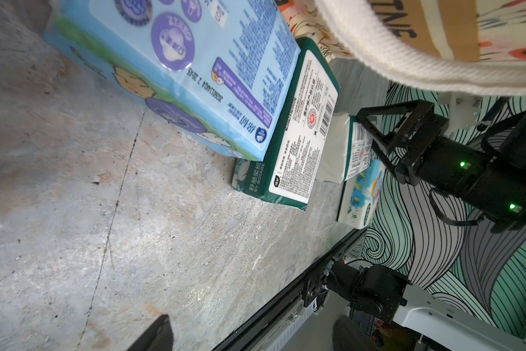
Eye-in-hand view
[request] In a straight line, how far is the light blue pack located at x=202, y=54 from the fingertips?
[reply] 13.0 cm
